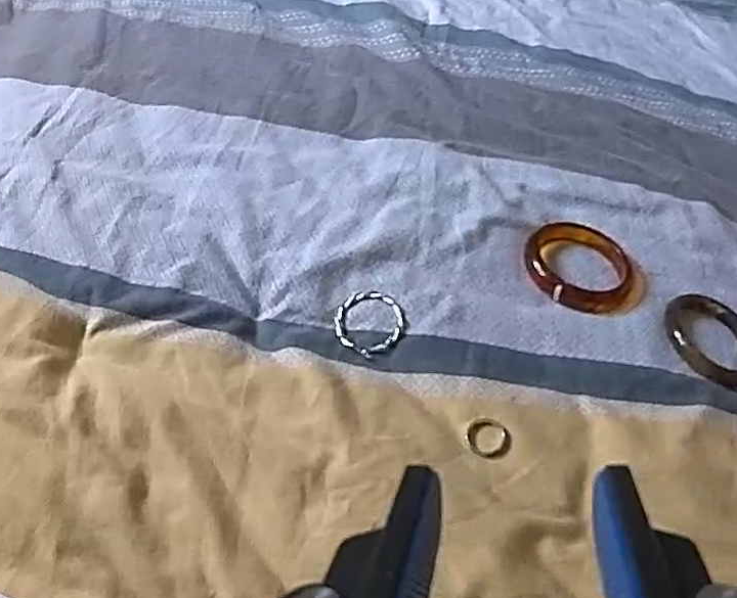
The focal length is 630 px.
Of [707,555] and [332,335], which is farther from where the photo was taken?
[332,335]

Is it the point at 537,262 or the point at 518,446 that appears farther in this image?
the point at 537,262

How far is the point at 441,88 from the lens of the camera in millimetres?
542

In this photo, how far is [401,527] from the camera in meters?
0.104

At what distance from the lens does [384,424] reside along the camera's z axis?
1.032ft

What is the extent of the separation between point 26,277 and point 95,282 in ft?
0.165

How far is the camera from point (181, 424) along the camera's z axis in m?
0.306

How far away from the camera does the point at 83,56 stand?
529 mm

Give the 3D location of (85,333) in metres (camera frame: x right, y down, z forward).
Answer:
(-0.165, 0.018, 0.337)

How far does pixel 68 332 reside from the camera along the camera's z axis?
1.100ft

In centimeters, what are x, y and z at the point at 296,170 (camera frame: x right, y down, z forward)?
(-5.3, -9.1, 44.1)

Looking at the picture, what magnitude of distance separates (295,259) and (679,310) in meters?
0.249

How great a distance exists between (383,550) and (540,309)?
0.979ft

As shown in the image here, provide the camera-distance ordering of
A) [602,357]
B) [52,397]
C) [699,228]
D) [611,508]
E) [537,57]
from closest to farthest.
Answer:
1. [611,508]
2. [52,397]
3. [602,357]
4. [699,228]
5. [537,57]

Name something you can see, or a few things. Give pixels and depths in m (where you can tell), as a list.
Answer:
- small gold metal ring (488, 437)
- striped quilted bed cover (282, 61): 0.551 m

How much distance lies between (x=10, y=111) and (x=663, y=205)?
546 mm

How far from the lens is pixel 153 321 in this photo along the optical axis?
1.140 feet

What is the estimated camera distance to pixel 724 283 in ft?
1.323
